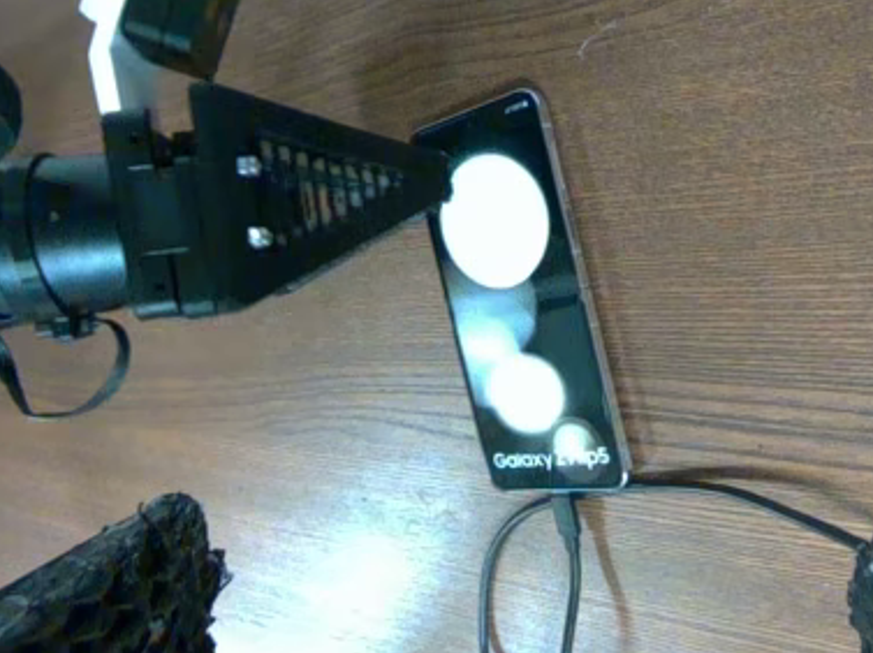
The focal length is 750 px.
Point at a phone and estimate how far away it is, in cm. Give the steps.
Pixel: (533, 357)
Opposite edges: (475, 110), (563, 489)
Apparent span = sqrt((563 - 475)**2 + (489 - 110)**2) = 389 px
Actual span ~ 16.4 cm
Distance = focal length * actual span / apparent span = 750 * 16.4 / 389 = 31.6 cm
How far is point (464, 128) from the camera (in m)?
0.320
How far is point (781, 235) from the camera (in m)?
0.262
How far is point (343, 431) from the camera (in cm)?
40.6
